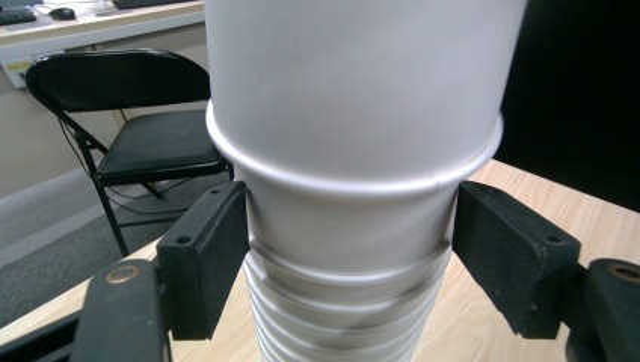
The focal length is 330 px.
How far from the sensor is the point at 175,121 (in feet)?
3.924

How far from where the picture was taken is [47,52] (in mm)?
1064

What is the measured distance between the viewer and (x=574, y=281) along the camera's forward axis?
0.066 m

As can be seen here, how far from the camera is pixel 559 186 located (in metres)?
0.497

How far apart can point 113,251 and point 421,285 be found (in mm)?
1459

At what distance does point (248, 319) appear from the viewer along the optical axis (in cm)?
34.4

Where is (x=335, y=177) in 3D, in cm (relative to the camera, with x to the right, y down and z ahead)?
(0.3, -0.1, 7.1)

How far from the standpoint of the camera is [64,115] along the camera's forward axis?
2.961 feet

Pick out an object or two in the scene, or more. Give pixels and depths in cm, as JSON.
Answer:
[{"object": "chair", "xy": [160, 144], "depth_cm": 107.3}, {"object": "cup", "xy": [350, 242], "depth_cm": 8.1}]

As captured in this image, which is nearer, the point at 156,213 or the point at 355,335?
the point at 355,335

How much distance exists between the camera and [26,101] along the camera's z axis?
1094mm

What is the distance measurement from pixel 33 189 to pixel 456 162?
1801mm

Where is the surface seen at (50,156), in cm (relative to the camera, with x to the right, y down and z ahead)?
(-100.5, -9.4, 121.0)

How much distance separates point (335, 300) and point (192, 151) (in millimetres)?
1038

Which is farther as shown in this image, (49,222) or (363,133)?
(49,222)

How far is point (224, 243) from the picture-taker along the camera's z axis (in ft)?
0.257

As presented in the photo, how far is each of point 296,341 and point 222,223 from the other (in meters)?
0.058

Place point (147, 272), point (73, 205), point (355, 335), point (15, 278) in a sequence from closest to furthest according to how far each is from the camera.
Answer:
point (147, 272) < point (355, 335) < point (15, 278) < point (73, 205)
